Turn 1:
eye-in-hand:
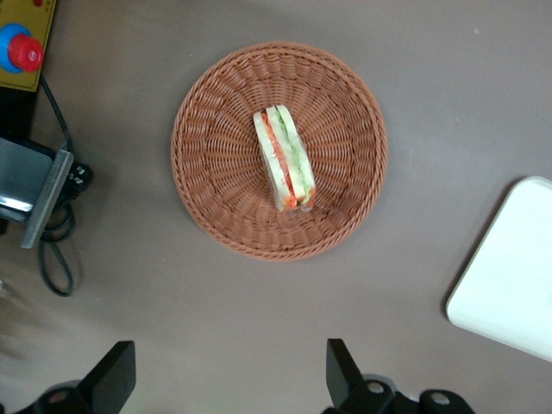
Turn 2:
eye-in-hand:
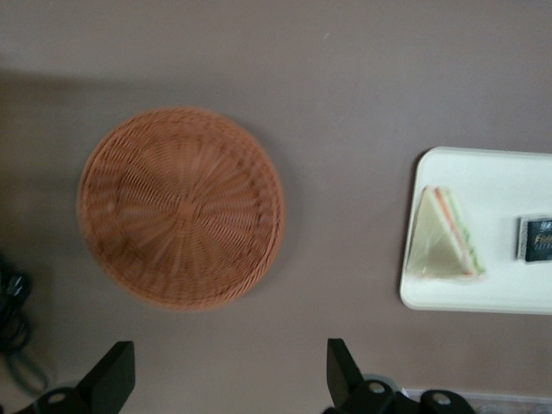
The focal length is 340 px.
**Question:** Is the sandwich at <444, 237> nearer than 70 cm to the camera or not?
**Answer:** Yep

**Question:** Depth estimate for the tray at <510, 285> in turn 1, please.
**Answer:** Approximately 55.1 cm

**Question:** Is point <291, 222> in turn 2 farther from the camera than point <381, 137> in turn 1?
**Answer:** Yep

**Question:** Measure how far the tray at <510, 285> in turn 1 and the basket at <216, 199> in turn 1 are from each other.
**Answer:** Approximately 50.0 cm

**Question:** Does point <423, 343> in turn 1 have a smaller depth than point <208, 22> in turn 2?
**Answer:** Nope

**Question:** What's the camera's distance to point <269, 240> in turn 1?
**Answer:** Approximately 50.2 cm

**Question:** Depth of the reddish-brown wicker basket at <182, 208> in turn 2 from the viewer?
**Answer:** Approximately 51.3 cm

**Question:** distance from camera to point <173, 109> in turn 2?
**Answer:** Approximately 44.4 cm

